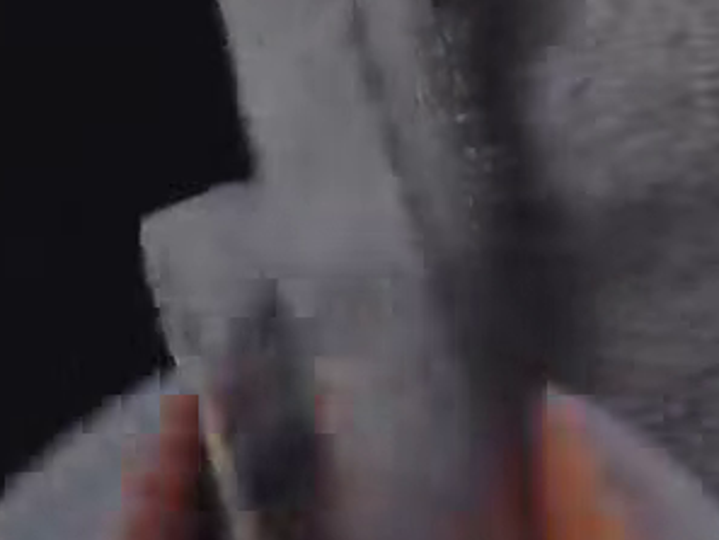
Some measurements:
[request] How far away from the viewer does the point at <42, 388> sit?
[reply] about 13.1 centimeters
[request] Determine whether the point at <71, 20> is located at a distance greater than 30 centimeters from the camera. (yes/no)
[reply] no
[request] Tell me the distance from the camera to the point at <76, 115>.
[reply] about 13.8 centimeters
